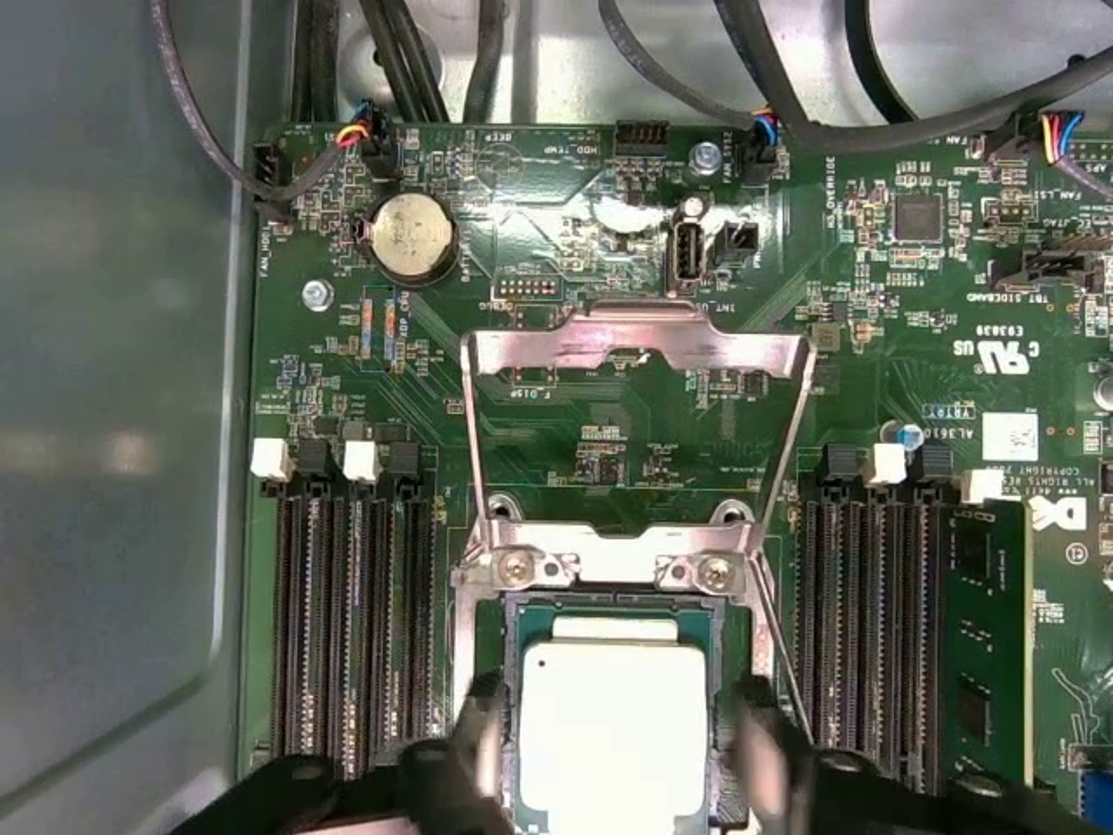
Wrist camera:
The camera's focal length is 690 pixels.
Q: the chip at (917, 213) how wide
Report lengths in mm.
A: Around 11 mm across.
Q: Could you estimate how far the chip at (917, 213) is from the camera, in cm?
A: 16.6 cm from the camera.
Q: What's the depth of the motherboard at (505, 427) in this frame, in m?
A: Looks like 0.167 m.
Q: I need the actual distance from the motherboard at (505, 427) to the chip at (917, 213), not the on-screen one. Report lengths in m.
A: About 0.113 m.
